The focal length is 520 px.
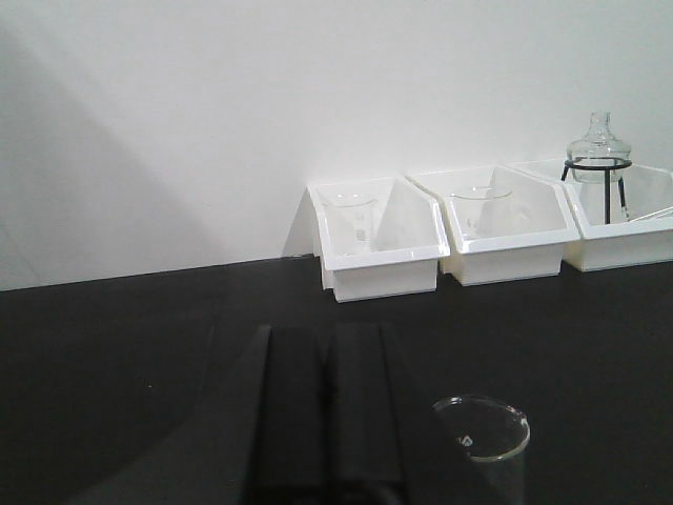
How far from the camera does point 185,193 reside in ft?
2.58

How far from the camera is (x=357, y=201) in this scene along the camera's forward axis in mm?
792

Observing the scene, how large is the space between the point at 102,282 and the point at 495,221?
1.863 ft

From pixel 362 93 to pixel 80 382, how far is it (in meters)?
0.54

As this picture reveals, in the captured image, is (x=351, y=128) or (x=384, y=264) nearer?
(x=384, y=264)

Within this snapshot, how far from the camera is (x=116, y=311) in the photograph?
66.7cm

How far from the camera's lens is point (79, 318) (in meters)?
0.66

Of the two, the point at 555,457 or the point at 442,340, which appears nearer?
the point at 555,457

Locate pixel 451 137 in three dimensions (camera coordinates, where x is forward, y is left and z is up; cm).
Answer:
(81.3, -19.9, 14.3)

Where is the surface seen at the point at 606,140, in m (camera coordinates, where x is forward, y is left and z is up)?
(0.680, -0.366, 0.115)

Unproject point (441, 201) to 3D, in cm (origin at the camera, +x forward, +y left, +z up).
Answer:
(65.6, -14.7, 3.4)

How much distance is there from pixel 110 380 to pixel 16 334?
20.4 centimetres

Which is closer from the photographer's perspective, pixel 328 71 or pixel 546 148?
pixel 328 71

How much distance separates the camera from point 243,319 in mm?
612

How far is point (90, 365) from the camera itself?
0.54 m

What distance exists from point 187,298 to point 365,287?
0.786 feet

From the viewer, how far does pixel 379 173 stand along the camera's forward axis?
2.669 ft

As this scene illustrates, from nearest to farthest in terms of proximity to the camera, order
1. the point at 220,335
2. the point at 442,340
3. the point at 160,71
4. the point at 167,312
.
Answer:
the point at 442,340, the point at 220,335, the point at 167,312, the point at 160,71

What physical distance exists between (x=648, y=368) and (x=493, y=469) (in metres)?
0.25

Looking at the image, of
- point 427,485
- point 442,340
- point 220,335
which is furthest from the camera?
point 220,335

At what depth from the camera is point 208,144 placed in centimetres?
77.4

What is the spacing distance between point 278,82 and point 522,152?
1.314 feet

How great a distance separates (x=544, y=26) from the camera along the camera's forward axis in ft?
2.58
